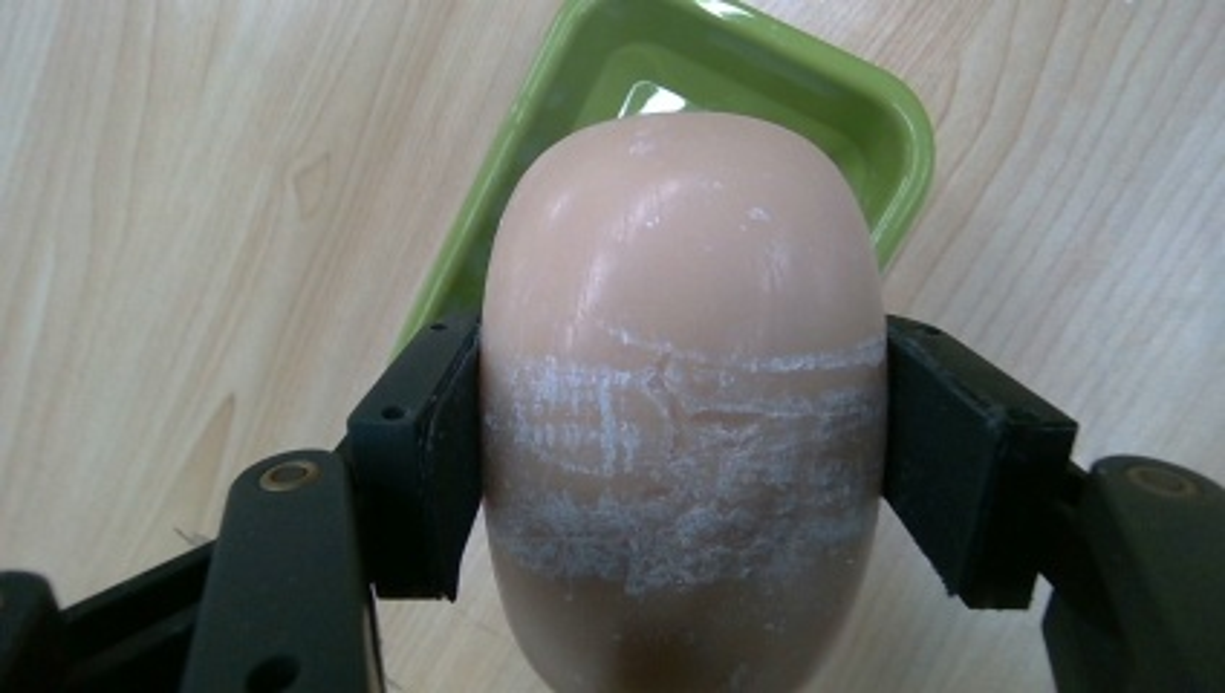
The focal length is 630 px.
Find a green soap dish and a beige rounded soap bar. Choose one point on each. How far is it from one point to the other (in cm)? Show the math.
Green soap dish: pixel (639, 56), depth: about 15.3 cm
Beige rounded soap bar: pixel (683, 333), depth: about 6.7 cm
Offset in the image plane: about 7.0 cm
Depth offset = 15.3 - 6.7 = 8.6 cm
Distance = sqrt(offset in the image plane^2 + depth offset^2) = sqrt(7.0^2 + 8.6^2) = 11.1 cm
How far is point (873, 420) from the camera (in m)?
0.078
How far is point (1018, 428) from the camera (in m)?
0.065
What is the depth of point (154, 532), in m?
0.212
